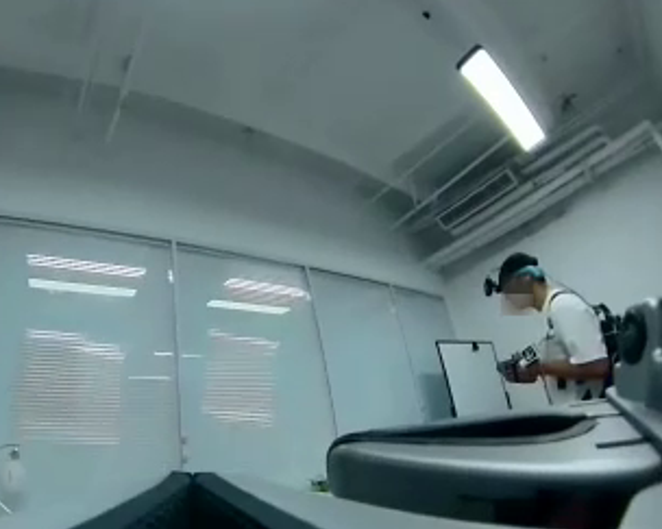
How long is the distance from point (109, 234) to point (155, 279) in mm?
385

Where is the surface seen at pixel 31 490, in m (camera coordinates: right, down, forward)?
(-1.134, 0.937, 0.750)

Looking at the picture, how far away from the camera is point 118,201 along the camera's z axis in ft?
5.510

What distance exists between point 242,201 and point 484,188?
2.369m

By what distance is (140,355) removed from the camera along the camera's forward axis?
138.4cm

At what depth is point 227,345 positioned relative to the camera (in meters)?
1.767

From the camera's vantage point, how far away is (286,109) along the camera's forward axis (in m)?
2.405

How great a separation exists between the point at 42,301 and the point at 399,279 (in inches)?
116.92

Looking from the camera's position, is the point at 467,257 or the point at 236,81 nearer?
the point at 236,81

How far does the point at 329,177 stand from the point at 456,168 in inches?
50.23

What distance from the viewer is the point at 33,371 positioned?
98.2 cm

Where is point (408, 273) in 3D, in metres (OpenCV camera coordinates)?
(0.774, 0.080, 3.523)

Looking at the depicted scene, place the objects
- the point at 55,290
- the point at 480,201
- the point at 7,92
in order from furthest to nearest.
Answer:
the point at 480,201
the point at 7,92
the point at 55,290

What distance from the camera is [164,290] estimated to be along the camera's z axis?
164.5 cm

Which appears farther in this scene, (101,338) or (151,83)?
(151,83)

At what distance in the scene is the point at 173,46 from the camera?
5.580ft

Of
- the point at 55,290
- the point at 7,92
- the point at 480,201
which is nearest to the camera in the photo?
the point at 55,290

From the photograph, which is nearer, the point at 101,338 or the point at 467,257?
the point at 101,338

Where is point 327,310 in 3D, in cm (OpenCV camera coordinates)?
(-1.7, 33.0, 246.8)

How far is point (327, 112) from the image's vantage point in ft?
8.309

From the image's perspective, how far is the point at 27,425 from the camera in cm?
85.9

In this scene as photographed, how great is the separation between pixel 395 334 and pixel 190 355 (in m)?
1.854

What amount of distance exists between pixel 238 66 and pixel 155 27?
1.880 ft
